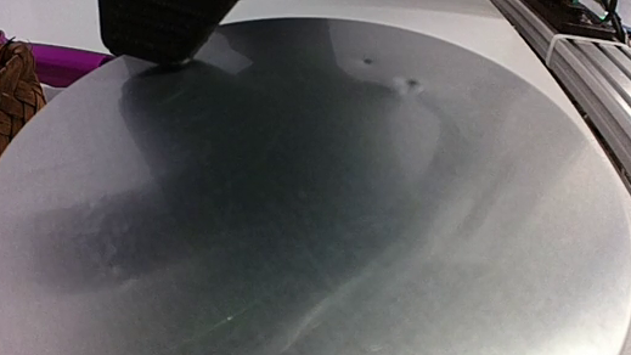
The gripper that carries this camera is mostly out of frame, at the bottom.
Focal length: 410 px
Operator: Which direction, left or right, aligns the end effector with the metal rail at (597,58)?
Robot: Should be right.
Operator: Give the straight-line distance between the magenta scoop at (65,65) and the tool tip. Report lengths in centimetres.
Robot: That's about 22.5 centimetres.
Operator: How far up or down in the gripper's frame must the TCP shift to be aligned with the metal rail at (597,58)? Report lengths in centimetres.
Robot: It's 3.0 centimetres up.
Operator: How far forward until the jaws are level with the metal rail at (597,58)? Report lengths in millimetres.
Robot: Estimated 210 millimetres.
